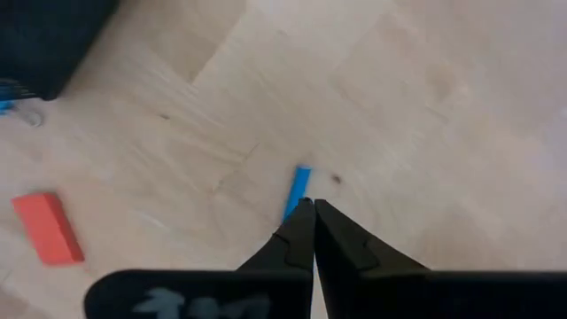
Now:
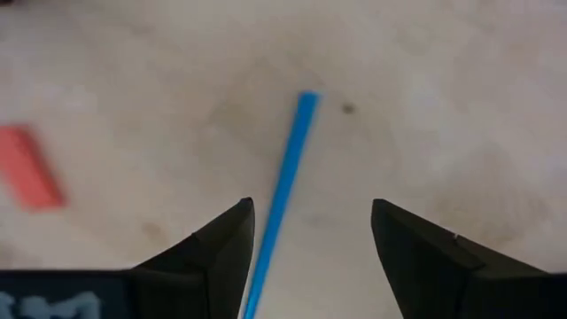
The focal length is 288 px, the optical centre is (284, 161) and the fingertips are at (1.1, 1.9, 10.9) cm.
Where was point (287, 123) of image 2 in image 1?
[286, 190]
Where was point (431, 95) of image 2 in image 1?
[405, 167]
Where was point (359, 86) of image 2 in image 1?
[345, 161]
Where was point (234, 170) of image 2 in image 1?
[238, 229]
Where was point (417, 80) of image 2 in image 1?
[393, 156]
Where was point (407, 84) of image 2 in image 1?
[385, 159]
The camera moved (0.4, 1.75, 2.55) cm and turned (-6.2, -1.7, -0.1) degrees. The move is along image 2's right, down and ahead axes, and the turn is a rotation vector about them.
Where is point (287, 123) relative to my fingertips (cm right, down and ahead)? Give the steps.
Match in image 1: (286, 190)
Lens distortion: small
Corrected for the turn = (286, 190) rotated by (6.2, 1.7, 0.1) degrees = (295, 159)
Parallax in y = 159 - 123 = 36 px
Pixels from centre = 159 - 161 = -2 px
Depth = (focal length × move down - pixels from centre × move ahead) / parallax = (288 × 1.75 - (-2) × 2.55) / 36 = (504 - (-5.1)) / 36 = 509.1 / 36 = 14.1 cm
Right of the camera = (x - centre x) × depth / focal length = (287 - 284) × 14.1 / 288 = 0.1 cm
Down from the camera = (y - centre y) × depth / focal length = (123 - 161) × 14.1 / 288 = -1.9 cm
Offset = (right, down, depth) - fingertips = (0.1, -1.9, 14.1) - (1.1, 1.9, 10.9) = (-1.0, -3.8, 3.2) cm
Between the fingers? no
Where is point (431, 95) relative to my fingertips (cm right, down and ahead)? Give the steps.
Match in image 1: (405, 167)
Lens distortion: small
Corrected for the turn = (405, 167) rotated by (6.2, 1.7, 0.1) degrees = (416, 136)
Parallax in y = 136 - 95 = 41 px
Pixels from centre = 136 - 161 = -25 px
Depth = (focal length × move down - pixels from centre × move ahead) / parallax = (288 × 1.75 - (-25) × 2.55) / 41 = (504 - (-63.75)) / 41 = 567.75 / 41 = 13.8 cm
Right of the camera = (x - centre x) × depth / focal length = (431 - 284) × 13.8 / 288 = 7.0 cm
Down from the camera = (y - centre y) × depth / focal length = (95 - 161) × 13.8 / 288 = -3.2 cm
Offset = (right, down, depth) - fingertips = (7.0, -3.2, 13.8) - (1.1, 1.9, 10.9) = (5.9, -5.1, 2.9) cm
Between the fingers? no
